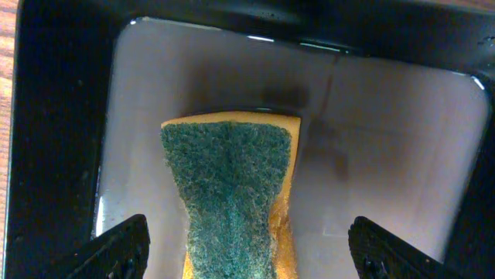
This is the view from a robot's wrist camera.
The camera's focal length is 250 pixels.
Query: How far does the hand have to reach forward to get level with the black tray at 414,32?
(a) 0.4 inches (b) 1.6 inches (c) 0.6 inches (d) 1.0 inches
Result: d
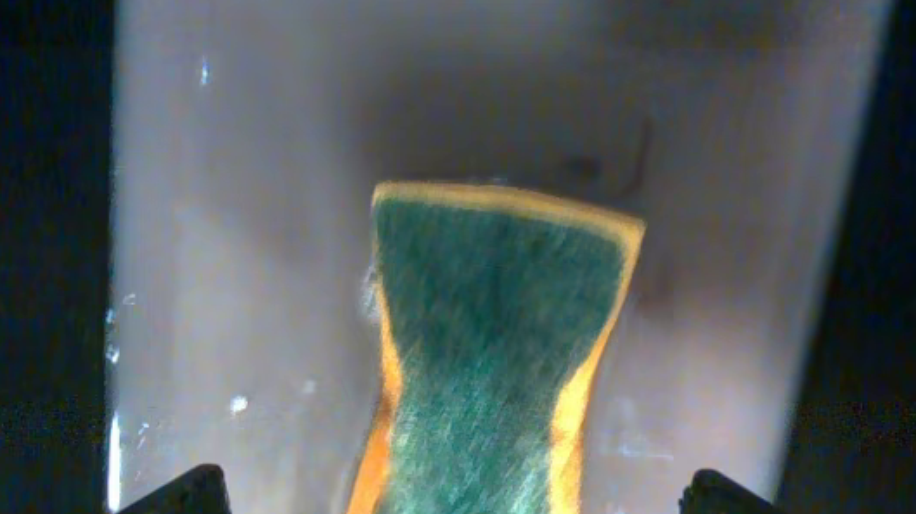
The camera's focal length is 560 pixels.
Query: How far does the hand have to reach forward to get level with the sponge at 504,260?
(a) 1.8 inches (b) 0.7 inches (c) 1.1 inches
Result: c
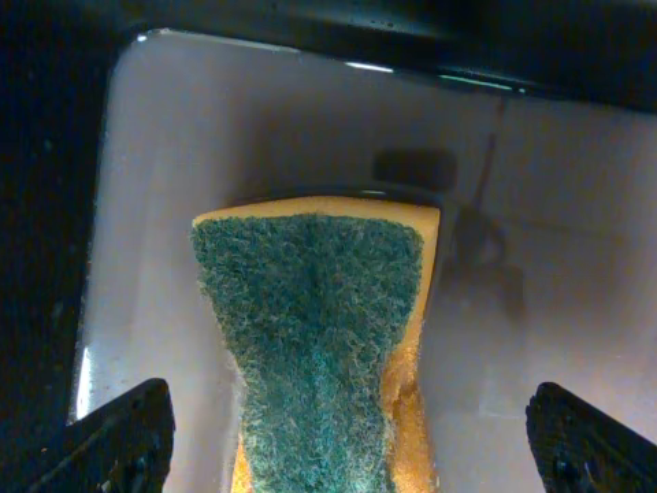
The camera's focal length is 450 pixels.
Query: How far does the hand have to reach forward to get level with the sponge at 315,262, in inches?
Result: 0.4 inches
